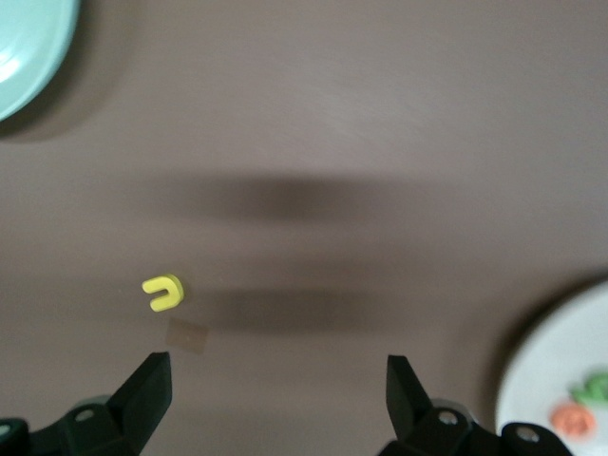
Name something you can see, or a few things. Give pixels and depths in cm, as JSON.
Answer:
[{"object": "worktop", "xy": [380, 114], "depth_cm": 23.4}, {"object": "beige plate", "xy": [556, 365], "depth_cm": 25.3}]

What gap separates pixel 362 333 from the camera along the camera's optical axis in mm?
264

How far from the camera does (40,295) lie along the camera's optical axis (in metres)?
0.27

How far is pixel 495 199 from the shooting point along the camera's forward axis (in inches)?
9.46

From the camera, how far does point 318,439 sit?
284mm

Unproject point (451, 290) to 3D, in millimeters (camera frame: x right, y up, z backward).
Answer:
(101, -42, -254)

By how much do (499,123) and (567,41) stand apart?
0.06 meters

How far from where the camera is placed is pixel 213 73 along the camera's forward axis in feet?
0.77

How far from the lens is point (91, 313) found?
274mm

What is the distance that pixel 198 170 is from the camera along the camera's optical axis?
0.816 feet

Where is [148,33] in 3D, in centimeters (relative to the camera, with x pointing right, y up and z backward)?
(-10.1, 12.6, -23.3)

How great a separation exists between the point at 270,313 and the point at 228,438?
0.373 feet

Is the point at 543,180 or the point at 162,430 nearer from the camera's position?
the point at 543,180

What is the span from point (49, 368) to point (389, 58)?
33.7 cm

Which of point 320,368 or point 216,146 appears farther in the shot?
point 320,368

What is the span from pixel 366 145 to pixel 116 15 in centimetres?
18.0

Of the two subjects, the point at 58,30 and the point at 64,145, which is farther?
the point at 64,145

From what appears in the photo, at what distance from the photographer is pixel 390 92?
0.759 feet
